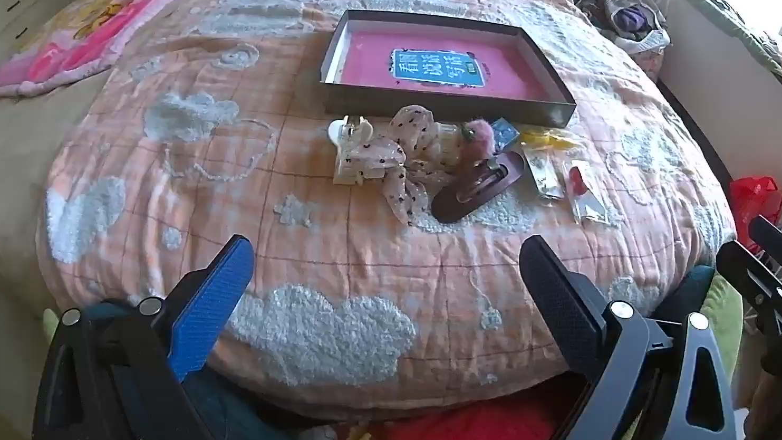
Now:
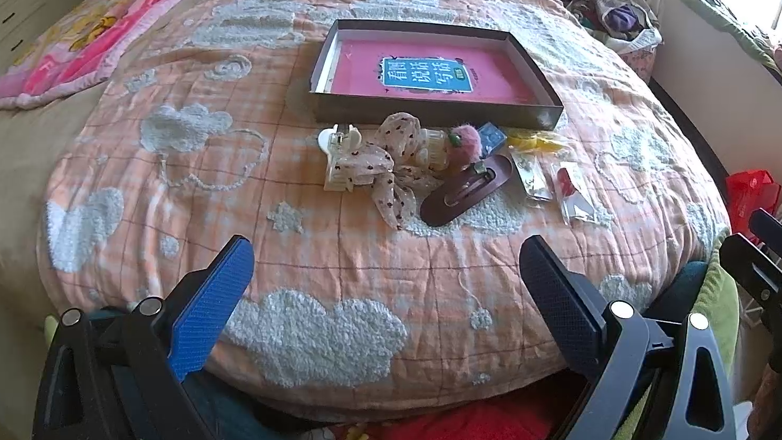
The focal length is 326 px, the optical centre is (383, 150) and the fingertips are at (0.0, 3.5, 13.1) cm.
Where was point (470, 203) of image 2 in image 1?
[482, 200]
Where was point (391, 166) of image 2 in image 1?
[403, 160]
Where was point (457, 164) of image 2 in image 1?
[470, 159]
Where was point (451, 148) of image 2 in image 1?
[464, 143]
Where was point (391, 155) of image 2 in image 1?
[403, 149]
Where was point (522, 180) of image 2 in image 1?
[534, 177]
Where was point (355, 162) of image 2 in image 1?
[367, 155]
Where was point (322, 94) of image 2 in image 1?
[332, 85]
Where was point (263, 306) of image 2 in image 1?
[268, 302]
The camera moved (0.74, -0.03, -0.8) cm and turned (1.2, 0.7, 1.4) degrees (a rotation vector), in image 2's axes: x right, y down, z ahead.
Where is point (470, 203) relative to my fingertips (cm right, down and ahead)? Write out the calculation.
In image 1: (482, 200)
Lens distortion: small
Without the rotation = (482, 200) rotated by (-1.2, -0.7, -1.4) degrees = (479, 204)
Shift in x = 479 - 470 = 9 px, too small to triangulate
Estimated depth ~ 28.9 cm
Right of the camera ~ 7.9 cm
Down from the camera ~ 4.9 cm
Offset = (right, down, depth) - fingertips = (7.9, 4.9, 28.9) - (0.0, 3.5, 13.1) = (7.9, 1.4, 15.8) cm
Between the fingers? no
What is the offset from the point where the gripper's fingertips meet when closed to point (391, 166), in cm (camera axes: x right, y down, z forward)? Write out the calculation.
In image 1: (403, 160)
Lens distortion: small
Without the rotation = (403, 160) rotated by (-1.2, -0.7, -1.4) degrees = (399, 166)
Shift in x = 399 - 391 = 8 px, too small to triangulate
Estimated depth ~ 28.7 cm
Right of the camera = (x - centre x) * depth / focal length = (391 - 383) * 28.7 / 326 = 0.7 cm
Down from the camera = (y - centre y) * depth / focal length = (166 - 150) * 28.7 / 326 = 1.4 cm
Offset = (right, down, depth) - fingertips = (0.7, 1.4, 28.7) - (0.0, 3.5, 13.1) = (0.7, -2.1, 15.6) cm
Between the fingers? no
